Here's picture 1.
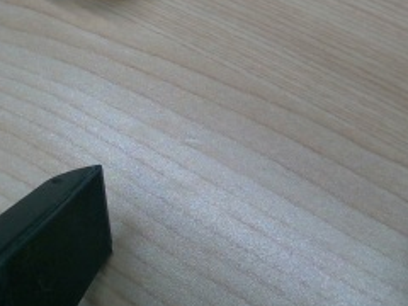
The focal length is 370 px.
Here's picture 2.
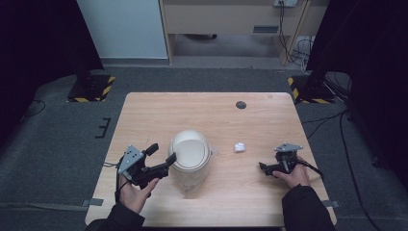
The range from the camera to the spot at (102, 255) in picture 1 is nine centimetres.
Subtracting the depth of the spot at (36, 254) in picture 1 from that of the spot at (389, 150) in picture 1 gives four centimetres.
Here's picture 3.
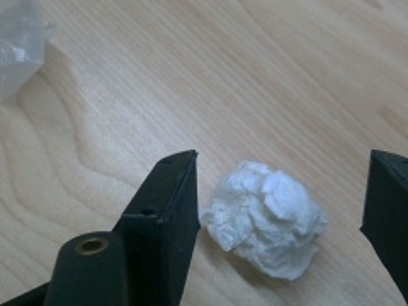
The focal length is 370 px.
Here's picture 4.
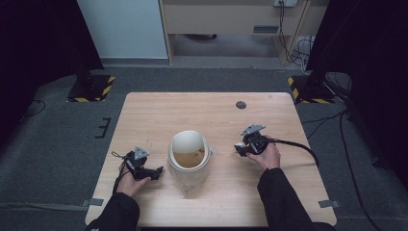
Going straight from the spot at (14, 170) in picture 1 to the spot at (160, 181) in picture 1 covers five centimetres.
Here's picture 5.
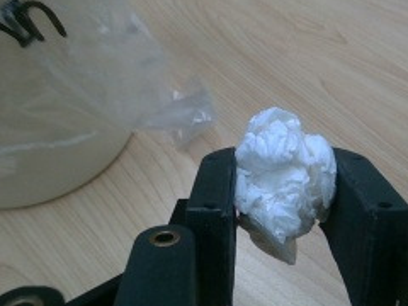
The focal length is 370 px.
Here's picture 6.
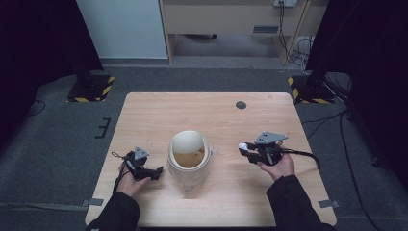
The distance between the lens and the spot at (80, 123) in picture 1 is twelve centimetres.
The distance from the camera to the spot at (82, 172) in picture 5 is twenty-two centimetres.
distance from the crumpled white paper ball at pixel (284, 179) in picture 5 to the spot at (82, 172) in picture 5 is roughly sixteen centimetres
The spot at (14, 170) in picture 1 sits twelve centimetres from the camera.
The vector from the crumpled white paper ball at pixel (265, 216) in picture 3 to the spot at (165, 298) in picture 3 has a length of five centimetres.
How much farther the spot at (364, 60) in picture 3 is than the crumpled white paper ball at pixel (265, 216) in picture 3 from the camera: five centimetres.
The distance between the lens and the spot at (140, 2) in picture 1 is fourteen centimetres.
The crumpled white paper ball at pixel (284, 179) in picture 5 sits nine centimetres from the camera.
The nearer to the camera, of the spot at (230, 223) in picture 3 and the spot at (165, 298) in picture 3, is the spot at (165, 298) in picture 3.
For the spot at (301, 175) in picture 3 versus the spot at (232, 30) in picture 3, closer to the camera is the spot at (301, 175) in picture 3.
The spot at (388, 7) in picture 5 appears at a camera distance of thirty centimetres.
